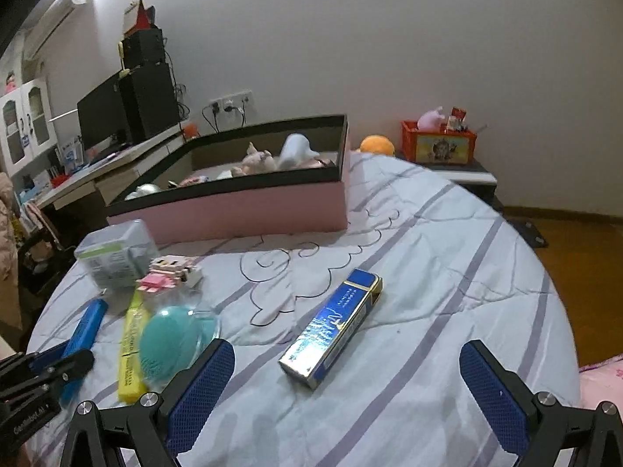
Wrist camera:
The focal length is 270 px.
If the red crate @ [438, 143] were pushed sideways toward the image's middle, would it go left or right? Left.
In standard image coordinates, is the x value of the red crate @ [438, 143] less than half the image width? No.
